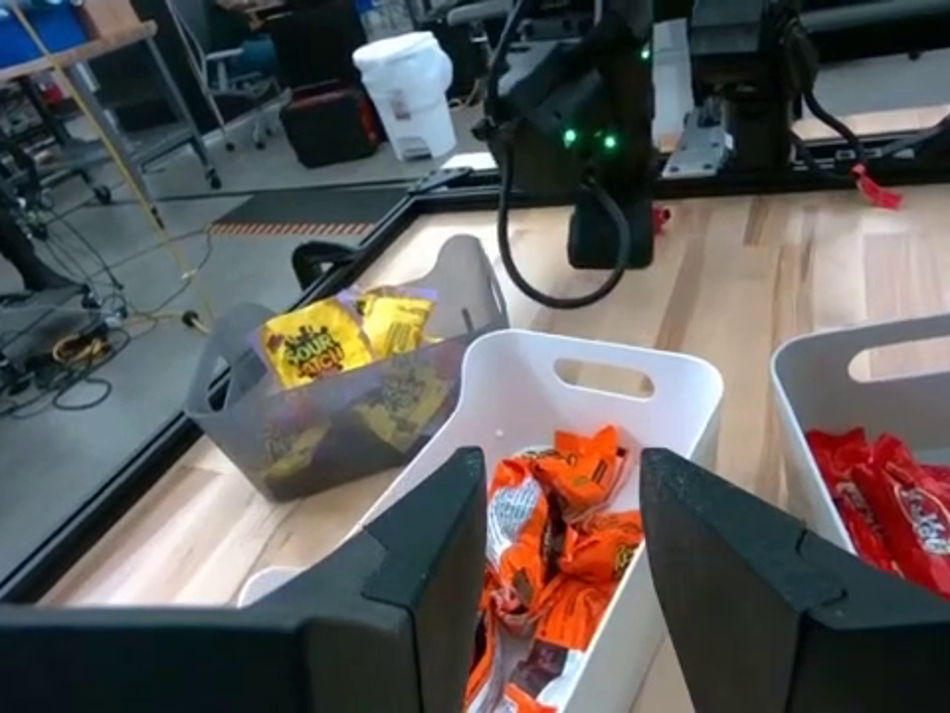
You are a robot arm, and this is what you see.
Is the yellow candy packet seen at [313, 345] left or right of the gripper, and by how much?
1: left: 13.6 cm 2: right: 13.6 cm

1

does the orange wrapper seen at [576, 468] fall within 9 cm of gripper tips
1: Yes 2: No

2

How much further along its pointing direction must the tool tip go to reach the level of the yellow candy packet seen at [313, 345]?
1: 29.6 cm 2: 19.7 cm 3: 66.9 cm 4: 44.5 cm

1

